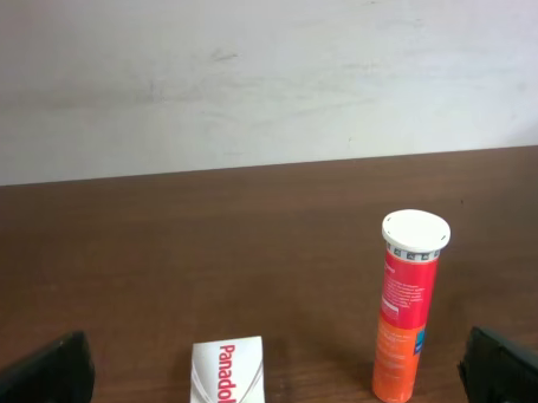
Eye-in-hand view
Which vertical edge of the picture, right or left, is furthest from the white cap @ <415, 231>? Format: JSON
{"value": "left"}

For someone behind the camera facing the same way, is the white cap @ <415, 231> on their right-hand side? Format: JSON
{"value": "yes"}

